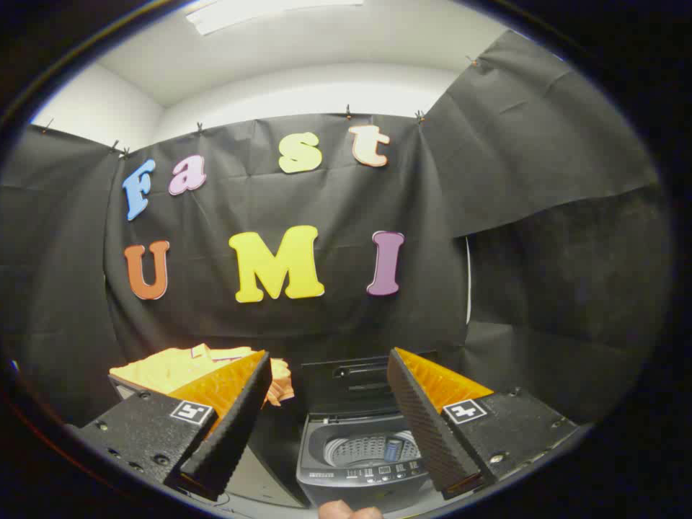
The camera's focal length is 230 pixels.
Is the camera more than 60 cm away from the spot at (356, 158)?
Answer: Yes
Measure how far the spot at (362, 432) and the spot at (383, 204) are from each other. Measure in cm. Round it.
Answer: 96 cm
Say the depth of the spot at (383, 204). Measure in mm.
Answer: 950 mm
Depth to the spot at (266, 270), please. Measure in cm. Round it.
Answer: 88 cm
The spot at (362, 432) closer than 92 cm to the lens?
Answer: Yes
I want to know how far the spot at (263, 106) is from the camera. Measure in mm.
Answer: 936 mm
